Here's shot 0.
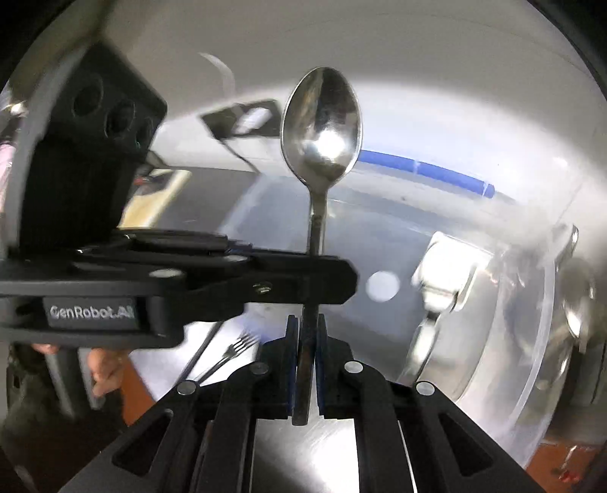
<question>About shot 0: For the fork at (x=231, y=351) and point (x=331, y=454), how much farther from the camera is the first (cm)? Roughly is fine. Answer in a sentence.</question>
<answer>The front-to-back separation from point (x=331, y=454) back to the fork at (x=231, y=351) is 11 centimeters.</answer>
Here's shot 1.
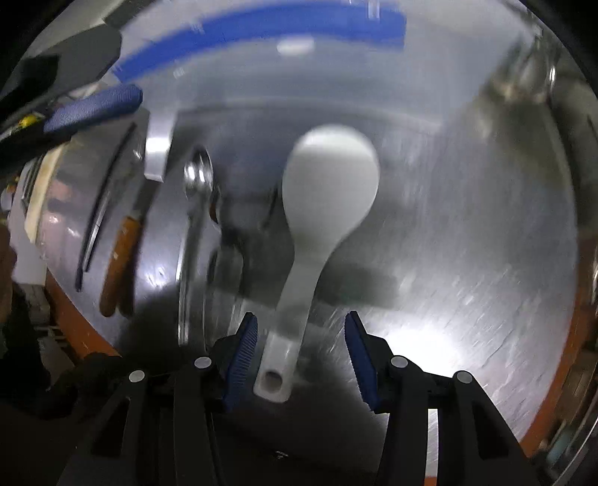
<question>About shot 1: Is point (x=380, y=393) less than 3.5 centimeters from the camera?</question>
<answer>no</answer>
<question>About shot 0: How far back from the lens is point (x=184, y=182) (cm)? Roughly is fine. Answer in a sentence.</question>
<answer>Looking through the camera, point (x=184, y=182) is about 64 centimeters away.</answer>
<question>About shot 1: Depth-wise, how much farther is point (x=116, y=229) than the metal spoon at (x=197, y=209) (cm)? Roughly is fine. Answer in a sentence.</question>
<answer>Compared with the metal spoon at (x=197, y=209), point (x=116, y=229) is farther from the lens by 3 centimeters.</answer>
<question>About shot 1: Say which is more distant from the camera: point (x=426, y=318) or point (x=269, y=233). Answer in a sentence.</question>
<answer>Between point (x=426, y=318) and point (x=269, y=233), the greater distance from the camera belongs to point (x=269, y=233).</answer>
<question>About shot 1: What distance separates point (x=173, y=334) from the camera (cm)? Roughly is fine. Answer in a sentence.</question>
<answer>Point (x=173, y=334) sits 19 centimeters from the camera.</answer>
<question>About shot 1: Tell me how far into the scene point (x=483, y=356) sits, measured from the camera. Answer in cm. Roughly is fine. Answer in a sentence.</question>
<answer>From the lens, point (x=483, y=356) is about 13 centimeters away.</answer>
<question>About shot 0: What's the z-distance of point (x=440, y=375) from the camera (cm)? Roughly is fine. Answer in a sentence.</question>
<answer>From the lens, point (x=440, y=375) is about 24 centimeters away.</answer>
